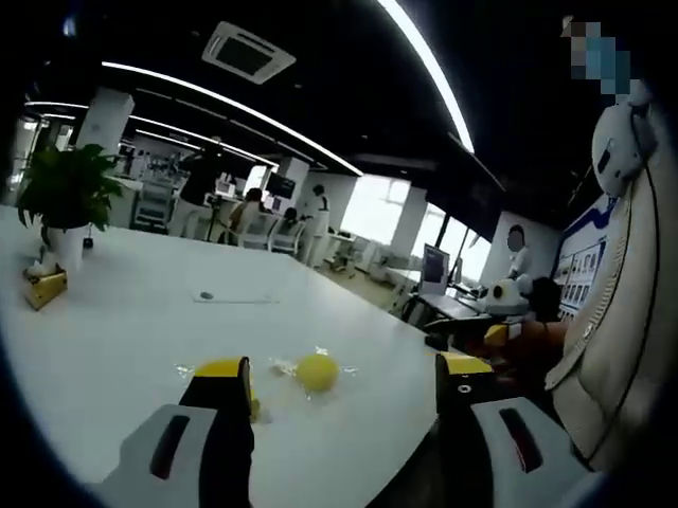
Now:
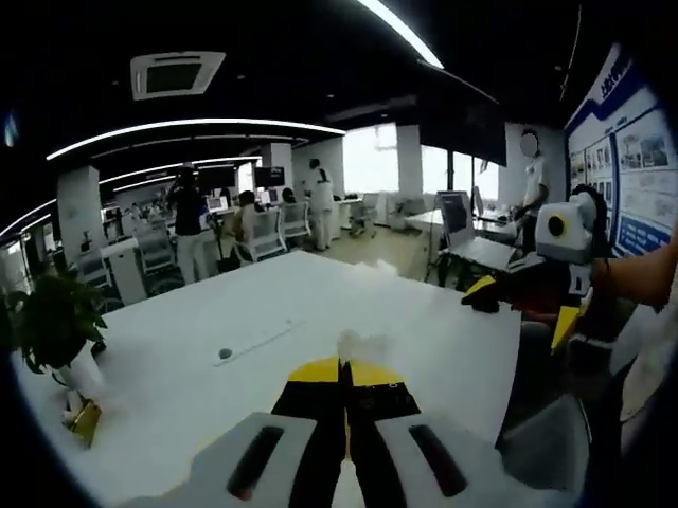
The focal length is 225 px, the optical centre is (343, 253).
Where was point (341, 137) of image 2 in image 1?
[357, 177]
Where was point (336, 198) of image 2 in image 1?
[330, 230]
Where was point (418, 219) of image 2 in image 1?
[398, 272]
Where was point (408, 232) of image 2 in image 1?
[383, 284]
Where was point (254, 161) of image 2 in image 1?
[270, 167]
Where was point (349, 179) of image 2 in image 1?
[347, 218]
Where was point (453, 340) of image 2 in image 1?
[403, 356]
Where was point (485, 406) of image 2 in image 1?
[421, 407]
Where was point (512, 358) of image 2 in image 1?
hidden
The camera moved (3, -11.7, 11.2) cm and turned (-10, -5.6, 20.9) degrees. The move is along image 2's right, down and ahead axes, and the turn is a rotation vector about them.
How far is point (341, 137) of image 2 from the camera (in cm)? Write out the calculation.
Match in image 1: (357, 177)
Lens distortion: too large to triangulate
Depth ≈ 567.6 cm
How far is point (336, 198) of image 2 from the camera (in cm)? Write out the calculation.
Match in image 1: (330, 230)
Lens distortion: small
Corrected for the turn = (330, 230) rotated by (10, 5.6, -20.9) degrees = (337, 193)
Disparity in y = 193 - 198 = -5 px, too small to triangulate
Depth ≈ 498.9 cm
